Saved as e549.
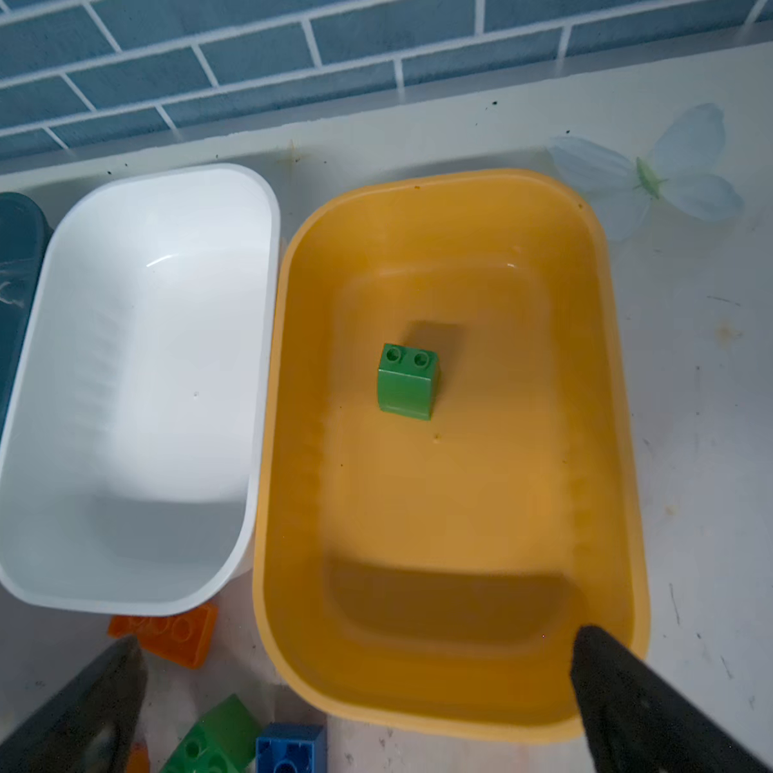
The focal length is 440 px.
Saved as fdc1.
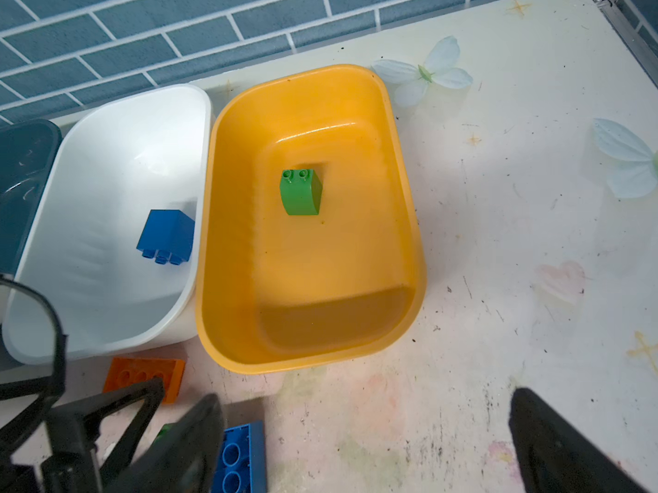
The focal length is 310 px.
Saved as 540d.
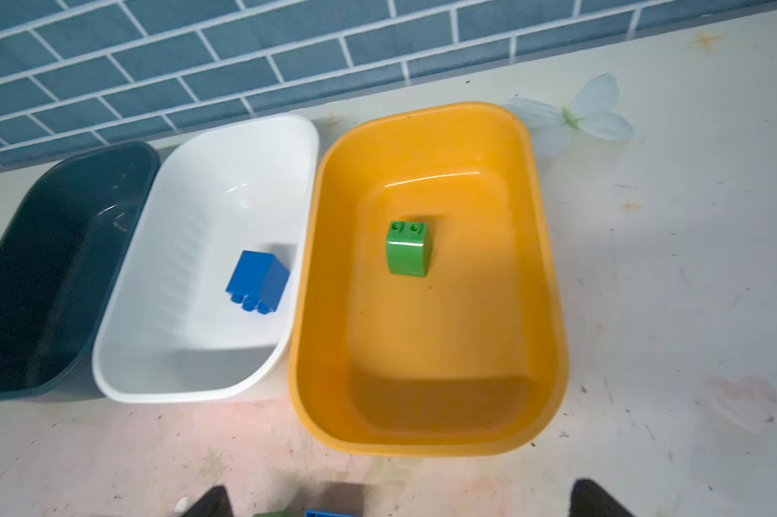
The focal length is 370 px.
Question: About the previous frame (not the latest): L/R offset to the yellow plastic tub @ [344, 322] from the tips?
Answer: 1.2 cm left

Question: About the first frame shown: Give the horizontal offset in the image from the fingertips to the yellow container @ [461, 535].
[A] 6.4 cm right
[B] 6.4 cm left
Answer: A

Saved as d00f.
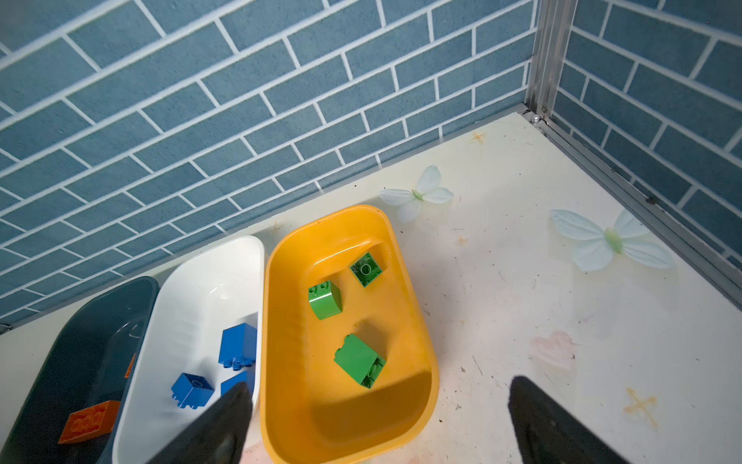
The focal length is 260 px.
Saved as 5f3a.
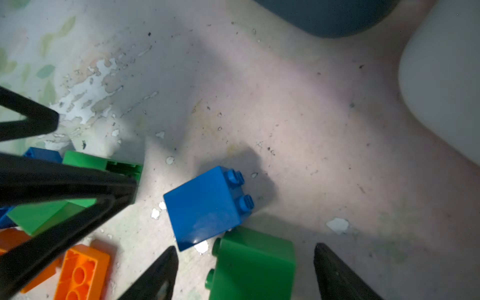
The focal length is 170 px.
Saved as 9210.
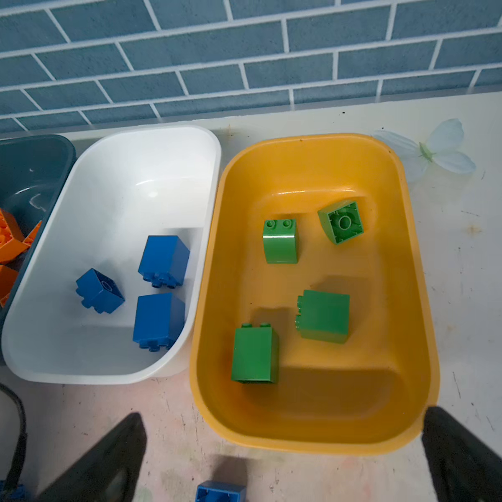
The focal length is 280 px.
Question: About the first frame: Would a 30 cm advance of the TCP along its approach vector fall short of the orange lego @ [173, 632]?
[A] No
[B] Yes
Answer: A

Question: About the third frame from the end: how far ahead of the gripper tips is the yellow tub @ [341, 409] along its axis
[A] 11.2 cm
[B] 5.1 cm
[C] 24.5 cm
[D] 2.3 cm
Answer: A

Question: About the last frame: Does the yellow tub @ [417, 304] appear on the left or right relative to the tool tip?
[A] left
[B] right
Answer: B

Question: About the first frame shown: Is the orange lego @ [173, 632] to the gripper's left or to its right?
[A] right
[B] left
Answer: B

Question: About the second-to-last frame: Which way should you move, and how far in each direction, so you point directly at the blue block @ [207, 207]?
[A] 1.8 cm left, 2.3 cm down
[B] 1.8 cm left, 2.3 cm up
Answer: B

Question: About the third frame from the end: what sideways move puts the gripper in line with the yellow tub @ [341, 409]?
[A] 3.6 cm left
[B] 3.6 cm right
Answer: A

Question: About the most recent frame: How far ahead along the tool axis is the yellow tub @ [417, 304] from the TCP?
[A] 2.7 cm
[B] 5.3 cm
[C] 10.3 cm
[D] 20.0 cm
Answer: C

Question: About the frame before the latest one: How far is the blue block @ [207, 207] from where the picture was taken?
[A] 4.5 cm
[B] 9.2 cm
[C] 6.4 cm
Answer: B

